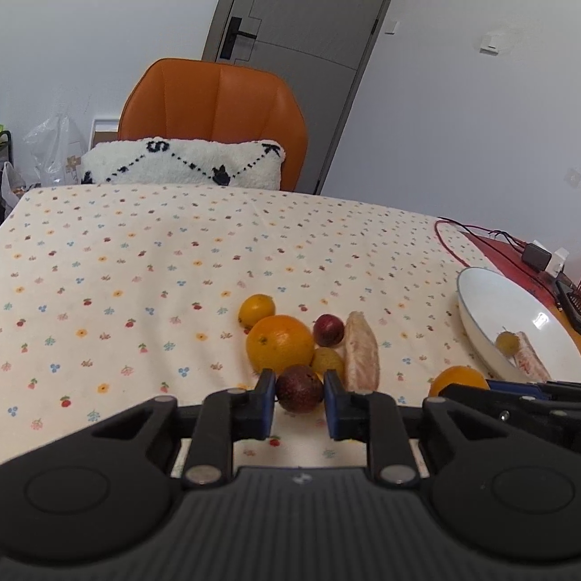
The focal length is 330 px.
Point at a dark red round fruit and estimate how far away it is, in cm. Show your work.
Position in the image: (299, 388)
Edges: (282, 373), (315, 407)
Apparent span = √((315 - 282)² + (407 - 373)²) = 47 px
Physical span ≈ 2.1 cm
Distance from the camera = focal length · physical span / apparent span = 330 · 2.1 / 47 = 14.7 cm
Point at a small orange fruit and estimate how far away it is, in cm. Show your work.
Position in the image: (279, 342)
Edges: (247, 354), (310, 333)
Apparent span = √((310 - 247)² + (354 - 333)²) = 66 px
Physical span ≈ 4.1 cm
Distance from the camera = focal length · physical span / apparent span = 330 · 4.1 / 66 = 20.5 cm
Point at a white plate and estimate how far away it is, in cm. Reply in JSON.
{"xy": [492, 303], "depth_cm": 36.8}
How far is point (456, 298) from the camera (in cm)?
37.2
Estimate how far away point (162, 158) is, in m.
0.589
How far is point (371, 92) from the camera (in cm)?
151.6
